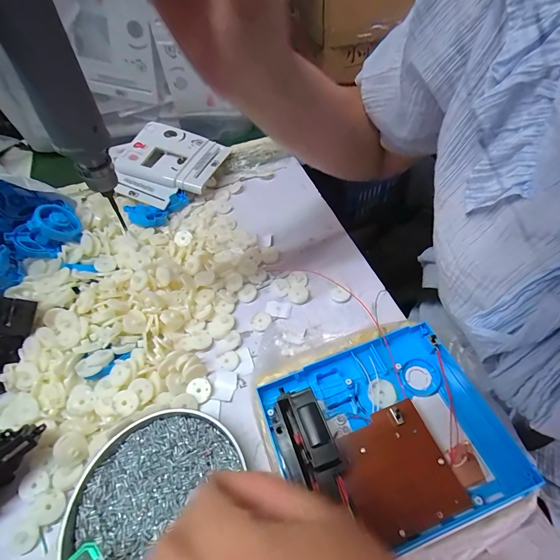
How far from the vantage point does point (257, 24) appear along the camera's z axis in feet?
0.607

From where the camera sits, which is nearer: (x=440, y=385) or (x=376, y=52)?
(x=440, y=385)

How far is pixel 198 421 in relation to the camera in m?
0.275

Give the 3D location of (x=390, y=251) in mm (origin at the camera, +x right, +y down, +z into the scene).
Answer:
(337, -86, 968)

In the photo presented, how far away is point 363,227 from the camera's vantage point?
1.070 m

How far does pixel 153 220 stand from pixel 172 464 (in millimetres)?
292

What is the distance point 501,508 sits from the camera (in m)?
0.206

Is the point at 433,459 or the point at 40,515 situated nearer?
the point at 433,459

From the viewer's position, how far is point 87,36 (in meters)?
0.455

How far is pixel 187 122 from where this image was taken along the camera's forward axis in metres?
0.571

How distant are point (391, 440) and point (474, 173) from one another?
19.9cm

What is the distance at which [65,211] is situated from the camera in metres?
0.394

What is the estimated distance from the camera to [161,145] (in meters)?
0.502

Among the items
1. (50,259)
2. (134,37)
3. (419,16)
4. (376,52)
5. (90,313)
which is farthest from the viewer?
(134,37)

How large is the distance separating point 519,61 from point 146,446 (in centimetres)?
37.2

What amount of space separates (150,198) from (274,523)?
1.438ft

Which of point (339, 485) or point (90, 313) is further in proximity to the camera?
point (90, 313)

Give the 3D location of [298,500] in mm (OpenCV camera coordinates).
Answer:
(9, 105, 151)

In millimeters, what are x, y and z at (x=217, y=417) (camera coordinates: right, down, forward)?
(-58, 128, 295)

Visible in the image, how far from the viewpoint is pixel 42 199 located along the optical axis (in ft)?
1.373

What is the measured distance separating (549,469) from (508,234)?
0.231 metres

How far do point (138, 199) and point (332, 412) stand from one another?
390mm

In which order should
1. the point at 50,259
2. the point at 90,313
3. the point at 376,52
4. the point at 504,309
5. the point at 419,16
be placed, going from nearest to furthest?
the point at 504,309, the point at 419,16, the point at 376,52, the point at 90,313, the point at 50,259
